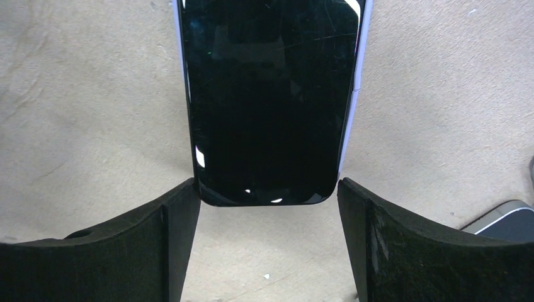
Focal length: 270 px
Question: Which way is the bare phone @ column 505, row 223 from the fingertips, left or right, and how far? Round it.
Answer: 15 centimetres right

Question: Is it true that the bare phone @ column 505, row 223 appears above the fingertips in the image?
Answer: no

